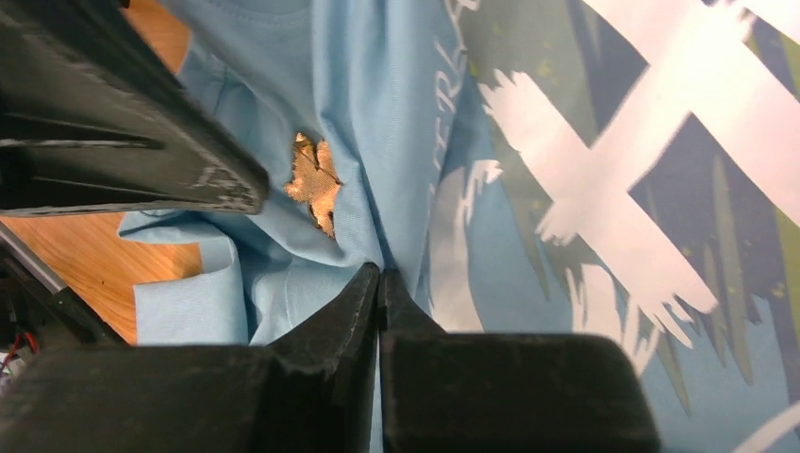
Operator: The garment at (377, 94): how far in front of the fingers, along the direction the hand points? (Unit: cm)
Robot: 3.9 centimetres.
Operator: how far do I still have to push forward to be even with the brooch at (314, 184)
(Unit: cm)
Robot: 4.3 centimetres.
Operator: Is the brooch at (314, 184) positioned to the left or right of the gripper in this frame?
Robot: Left.
